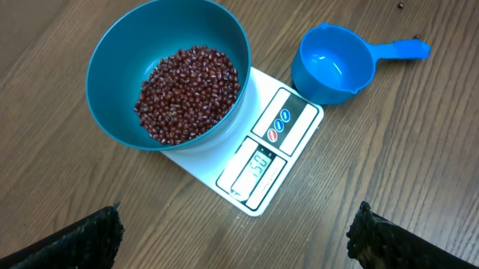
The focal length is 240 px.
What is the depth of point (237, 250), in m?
0.27
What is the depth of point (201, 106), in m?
0.27
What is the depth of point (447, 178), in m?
0.26
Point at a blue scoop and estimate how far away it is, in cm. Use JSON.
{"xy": [333, 68], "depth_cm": 30.4}
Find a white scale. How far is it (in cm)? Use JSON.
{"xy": [242, 164], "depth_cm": 27.8}
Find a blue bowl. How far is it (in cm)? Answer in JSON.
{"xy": [168, 25], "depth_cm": 28.2}
